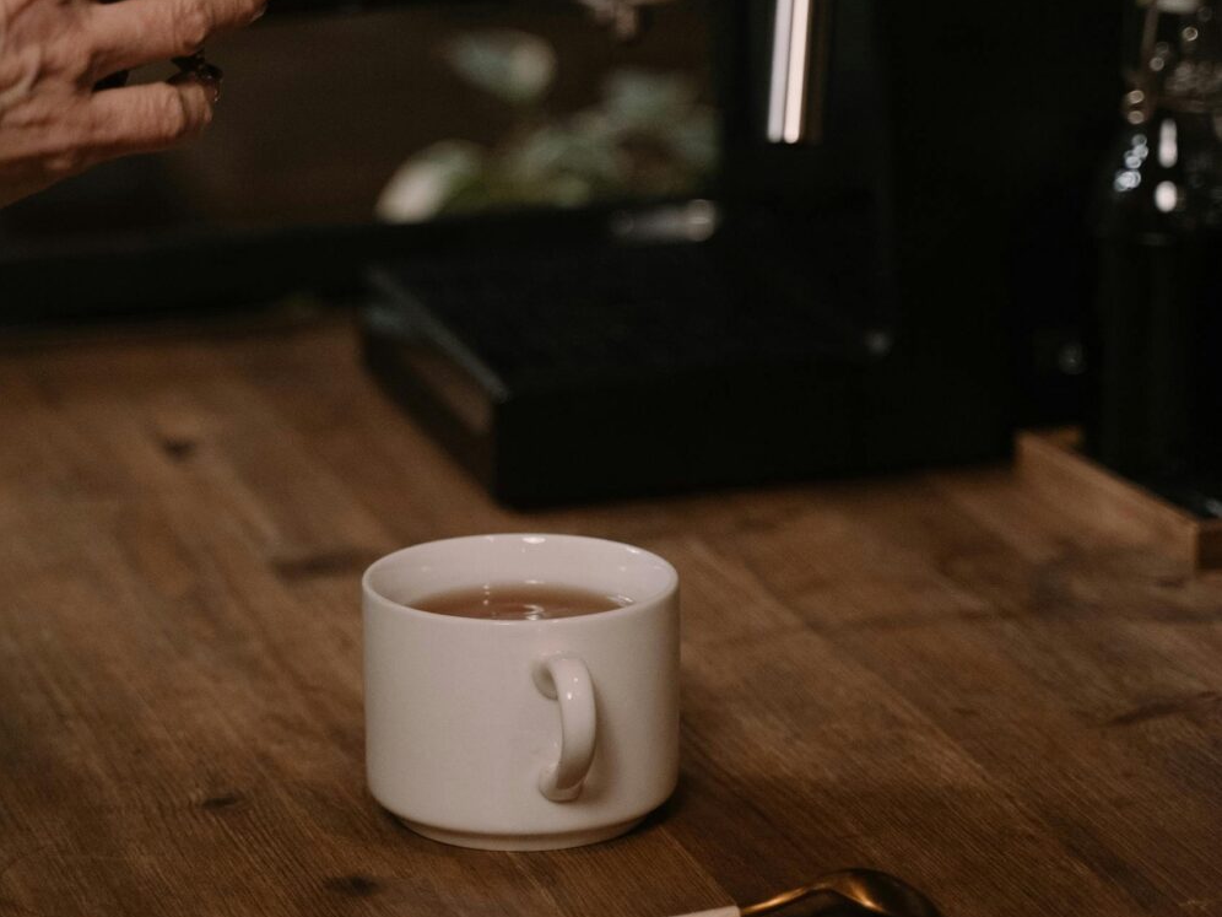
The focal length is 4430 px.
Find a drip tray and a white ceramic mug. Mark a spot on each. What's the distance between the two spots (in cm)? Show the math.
Drip tray: at (625, 370), depth ≈ 155.1 cm
White ceramic mug: at (523, 691), depth ≈ 121.7 cm
Offset across the image ≈ 9.7 cm
Depth offset = 155.1 − 121.7 = 33.4 cm
Total distance = √(offset across the image² + depth offset²) = √(9.7² + 33.4²) = 34.8 cm
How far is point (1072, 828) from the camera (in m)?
1.258
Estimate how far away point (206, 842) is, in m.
1.262
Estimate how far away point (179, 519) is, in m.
1.546
